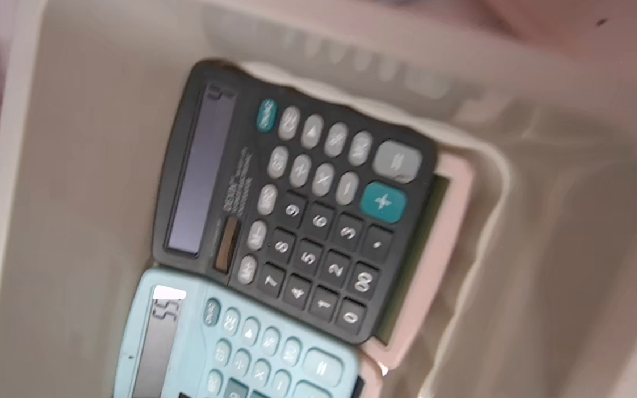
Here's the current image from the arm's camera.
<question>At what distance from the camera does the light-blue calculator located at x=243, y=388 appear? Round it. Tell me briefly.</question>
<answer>Somewhere near 24 centimeters.</answer>
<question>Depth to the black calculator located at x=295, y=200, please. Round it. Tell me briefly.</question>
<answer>22 centimeters, roughly.</answer>
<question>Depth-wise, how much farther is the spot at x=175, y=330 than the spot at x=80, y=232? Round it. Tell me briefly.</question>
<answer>Estimated 6 centimeters.</answer>
